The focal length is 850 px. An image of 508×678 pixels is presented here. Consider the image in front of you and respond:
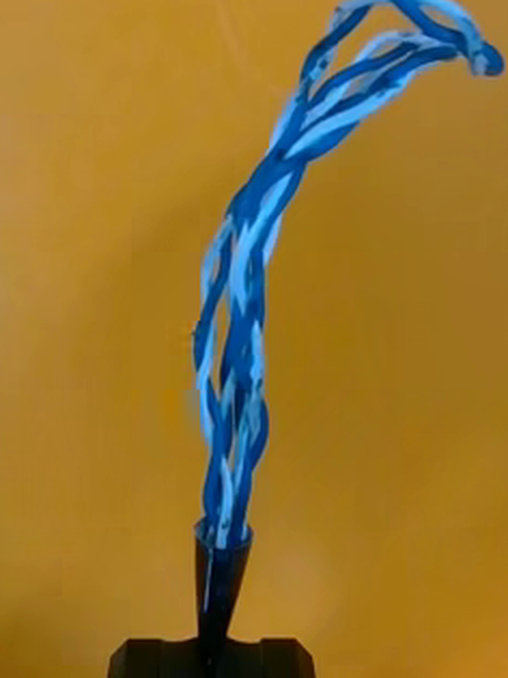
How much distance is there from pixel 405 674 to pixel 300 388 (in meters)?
0.07

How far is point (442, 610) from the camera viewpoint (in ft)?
0.54

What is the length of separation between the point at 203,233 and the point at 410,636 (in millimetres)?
88

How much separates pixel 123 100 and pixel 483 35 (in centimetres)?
5.5

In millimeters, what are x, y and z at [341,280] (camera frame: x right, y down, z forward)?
(14, -10, 137)

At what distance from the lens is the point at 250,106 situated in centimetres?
12.5

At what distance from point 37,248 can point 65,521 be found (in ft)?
0.16

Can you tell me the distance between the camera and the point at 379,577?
160 mm

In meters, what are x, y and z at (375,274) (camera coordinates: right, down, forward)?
(0.019, -0.011, 0.137)

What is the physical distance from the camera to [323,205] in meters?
0.13

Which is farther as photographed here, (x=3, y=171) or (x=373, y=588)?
(x=373, y=588)

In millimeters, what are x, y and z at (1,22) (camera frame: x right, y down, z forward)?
(-37, -46, 117)

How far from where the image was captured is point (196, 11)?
0.392 ft

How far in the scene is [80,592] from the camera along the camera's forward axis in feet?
0.51

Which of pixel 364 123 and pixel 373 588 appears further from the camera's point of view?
pixel 373 588

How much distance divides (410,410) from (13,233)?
0.235 feet

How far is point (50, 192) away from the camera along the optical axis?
128 millimetres

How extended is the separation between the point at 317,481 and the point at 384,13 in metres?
0.08

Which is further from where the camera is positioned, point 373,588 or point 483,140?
point 373,588

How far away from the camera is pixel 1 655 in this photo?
0.16 metres

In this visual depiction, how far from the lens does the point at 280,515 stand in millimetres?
153
